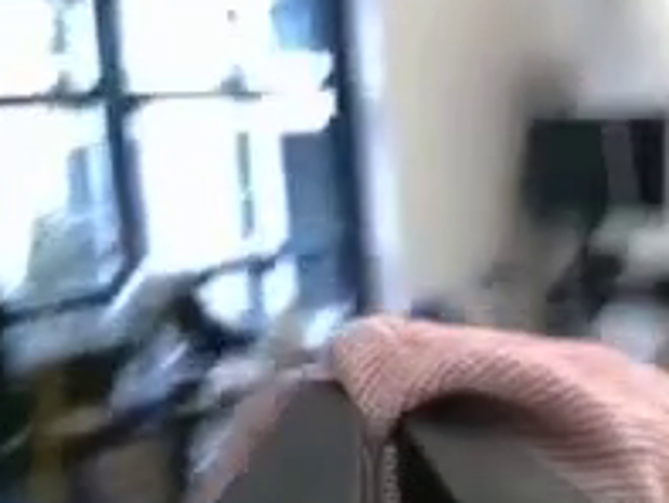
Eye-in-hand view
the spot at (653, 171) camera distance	3488 millimeters.
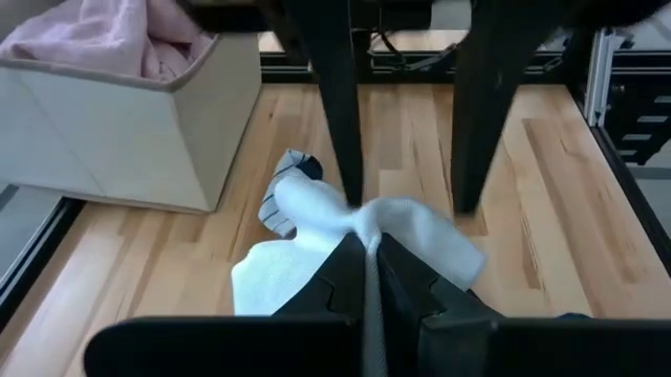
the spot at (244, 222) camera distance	442 millimeters.
